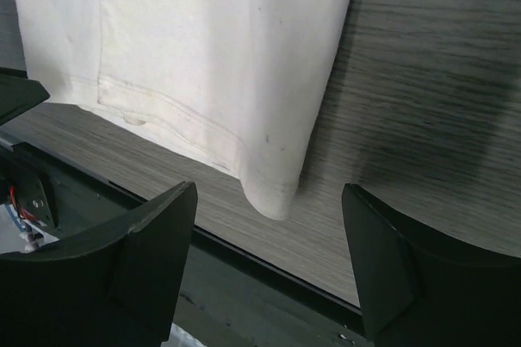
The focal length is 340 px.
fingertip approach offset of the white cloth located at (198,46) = 2.7 inches
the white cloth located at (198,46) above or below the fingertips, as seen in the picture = above
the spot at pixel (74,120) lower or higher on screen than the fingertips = higher
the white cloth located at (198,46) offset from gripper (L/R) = left: 1.4 inches
